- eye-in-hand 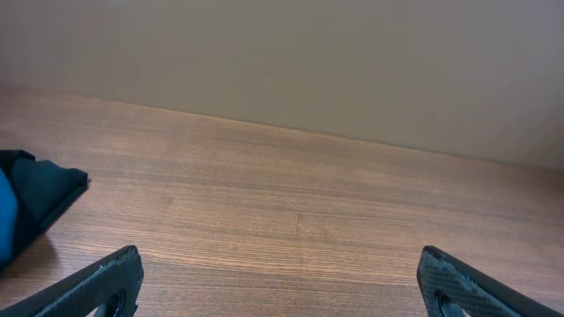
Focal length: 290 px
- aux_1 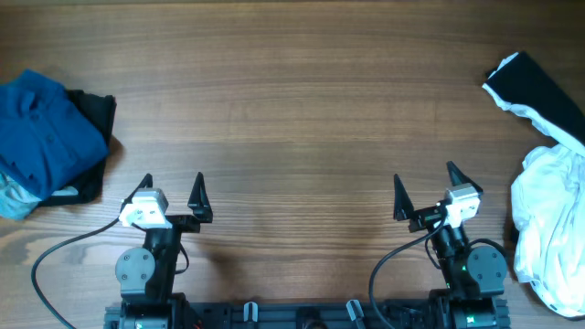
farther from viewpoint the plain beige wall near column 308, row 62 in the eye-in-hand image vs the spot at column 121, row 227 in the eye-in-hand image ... the plain beige wall near column 308, row 62 in the eye-in-hand image
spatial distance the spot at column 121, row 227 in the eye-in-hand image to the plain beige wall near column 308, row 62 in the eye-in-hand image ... 42.5 centimetres
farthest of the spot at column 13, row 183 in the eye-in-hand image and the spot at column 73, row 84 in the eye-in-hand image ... the spot at column 73, row 84 in the eye-in-hand image
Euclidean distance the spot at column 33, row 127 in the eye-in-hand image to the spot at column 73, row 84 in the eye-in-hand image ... 15.7 centimetres
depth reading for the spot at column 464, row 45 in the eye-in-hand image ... 55.1 centimetres
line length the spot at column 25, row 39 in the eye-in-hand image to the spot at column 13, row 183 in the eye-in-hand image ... 37.1 centimetres
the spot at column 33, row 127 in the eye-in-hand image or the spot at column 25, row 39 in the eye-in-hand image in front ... the spot at column 33, row 127 in the eye-in-hand image
